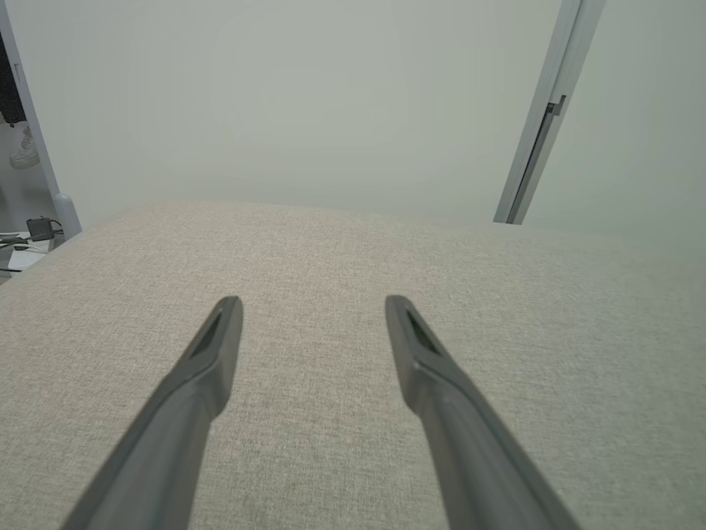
camera to the spot at pixel (240, 271) distance pls
In centimeters, please. Answer in a sentence.
Answer:
It's 31.8 centimeters away.
Which is closer to where the photo was taken from, the spot at pixel (434, 389) or the spot at pixel (545, 293)? Tell me briefly.
Answer:
The spot at pixel (434, 389).
Kindly provide the distance between the spot at pixel (240, 271) and the spot at pixel (491, 262). In centimeters, please. Tell me briefly.
Answer:
Just about 24.8 centimeters.
If you measured from the camera, would the spot at pixel (363, 405) or the spot at pixel (491, 262) be closer? Tell me briefly.
Answer:
Going with the spot at pixel (363, 405).
